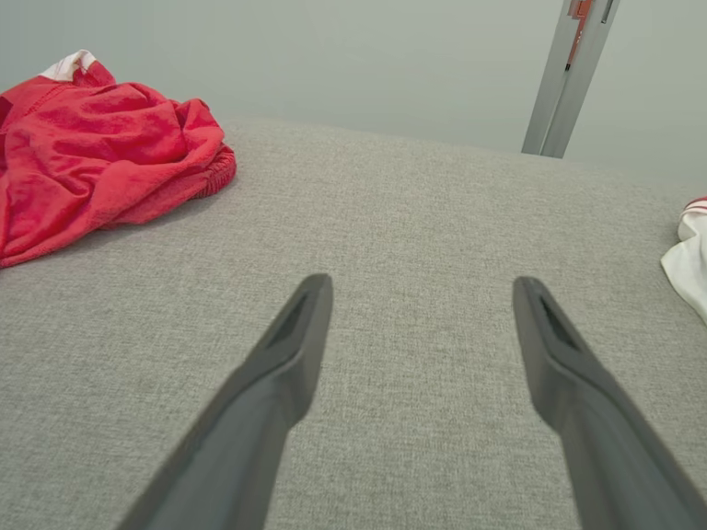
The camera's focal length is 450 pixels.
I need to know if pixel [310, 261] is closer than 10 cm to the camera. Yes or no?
no
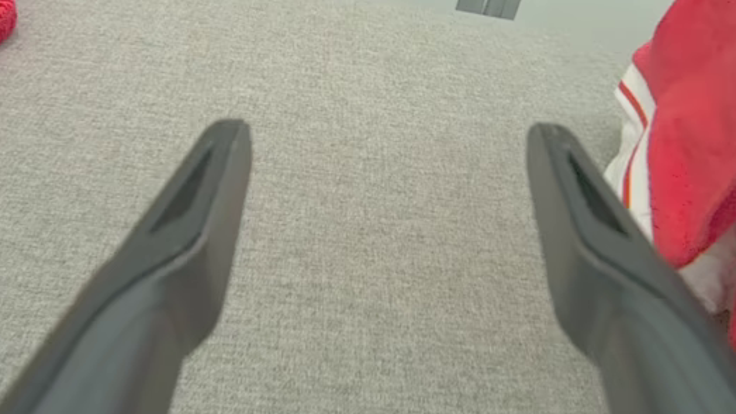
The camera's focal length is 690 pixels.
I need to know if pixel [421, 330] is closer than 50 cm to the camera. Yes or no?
yes
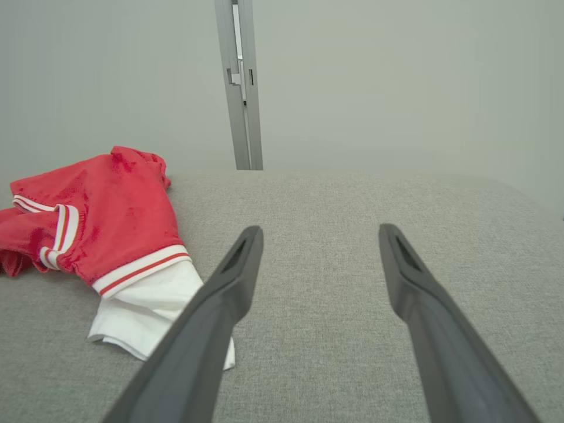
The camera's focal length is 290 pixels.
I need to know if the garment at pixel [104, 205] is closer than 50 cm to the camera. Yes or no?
yes
